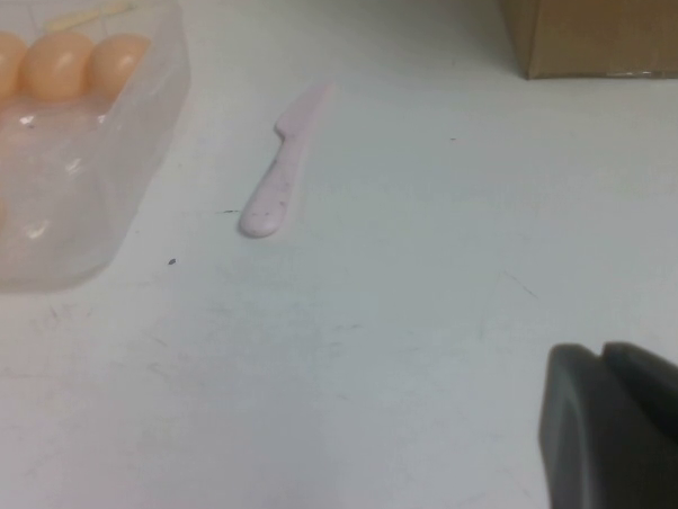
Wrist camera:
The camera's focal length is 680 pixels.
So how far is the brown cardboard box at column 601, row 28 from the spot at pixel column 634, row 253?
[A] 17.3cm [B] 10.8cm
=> [A] 17.3cm
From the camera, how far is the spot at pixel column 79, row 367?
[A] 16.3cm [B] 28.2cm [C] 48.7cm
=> [B] 28.2cm
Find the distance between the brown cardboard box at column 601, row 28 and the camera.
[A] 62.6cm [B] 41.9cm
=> [B] 41.9cm
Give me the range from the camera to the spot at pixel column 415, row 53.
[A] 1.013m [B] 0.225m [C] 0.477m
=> [C] 0.477m
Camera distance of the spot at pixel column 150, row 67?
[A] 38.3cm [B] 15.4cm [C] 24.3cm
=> [A] 38.3cm
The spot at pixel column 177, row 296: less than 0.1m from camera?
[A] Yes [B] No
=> [B] No
